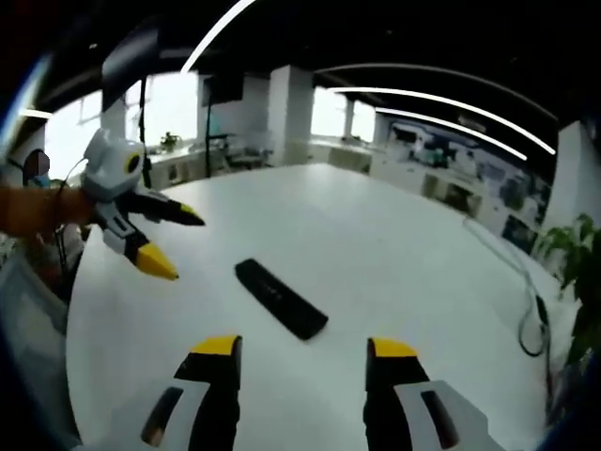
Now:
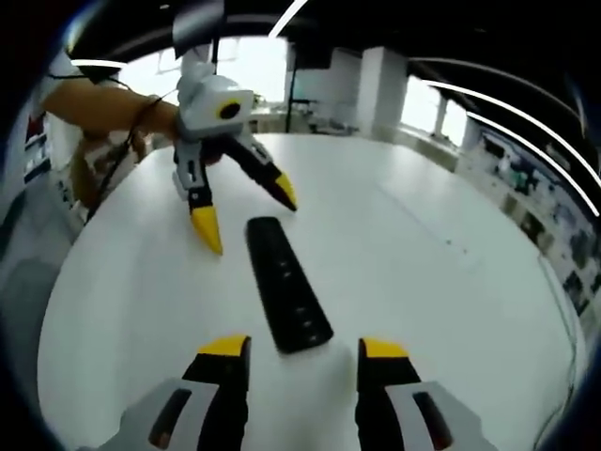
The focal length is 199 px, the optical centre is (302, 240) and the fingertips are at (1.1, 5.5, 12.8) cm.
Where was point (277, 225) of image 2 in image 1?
[256, 264]
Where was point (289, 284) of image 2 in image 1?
[285, 300]
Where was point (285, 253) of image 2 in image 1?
[272, 282]
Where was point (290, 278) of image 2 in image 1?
[282, 298]
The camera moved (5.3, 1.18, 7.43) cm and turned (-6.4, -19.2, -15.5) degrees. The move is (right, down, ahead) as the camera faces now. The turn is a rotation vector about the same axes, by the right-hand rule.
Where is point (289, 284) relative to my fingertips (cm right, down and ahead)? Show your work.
In image 1: (285, 300)
Lens distortion: small
Corrected for the turn = (285, 300) rotated by (6.4, 19.2, 15.5) degrees = (339, 280)
Parallax in x = 339 − 289 = 50 px
Pixels from centre = 339 − 302 = 37 px
Depth = (focal length × move right − pixels from centre × move ahead) / parallax = (199 × 5.3 − 37 × 7.43) / 50 = (1054.7 − 274.91) / 50 = 779.79 / 50 = 15.6 cm
Right of the camera = (x − centre x) × depth / focal length = (289 − 302) × 15.6 / 199 = -1.0 cm
Down from the camera = (y − centre y) × depth / focal length = (284 − 240) × 15.6 / 199 = 3.4 cm
From the fingertips = (right, down, depth) − fingertips = (-1.0, 3.4, 15.6) − (1.1, 5.5, 12.8) = (-2.1, -2.1, 2.8) cm
Between the fingers? no
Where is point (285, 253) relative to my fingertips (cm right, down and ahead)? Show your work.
In image 1: (272, 282)
Lens distortion: small
Corrected for the turn = (272, 282) rotated by (6.4, 19.2, 15.5) degrees = (331, 259)
Parallax in x = 331 − 285 = 46 px
Pixels from centre = 331 − 302 = 29 px
Depth = (focal length × move right − pixels from centre × move ahead) / parallax = (199 × 5.3 − 29 × 7.43) / 46 = (1054.7 − 215.47) / 46 = 839.23 / 46 = 18.2 cm
Right of the camera = (x − centre x) × depth / focal length = (285 − 302) × 18.2 / 199 = -1.6 cm
Down from the camera = (y − centre y) × depth / focal length = (253 − 240) × 18.2 / 199 = 1.2 cm
From the fingertips = (right, down, depth) − fingertips = (-1.6, 1.2, 18.2) − (1.1, 5.5, 12.8) = (-2.7, -4.3, 5.4) cm
Between the fingers? no
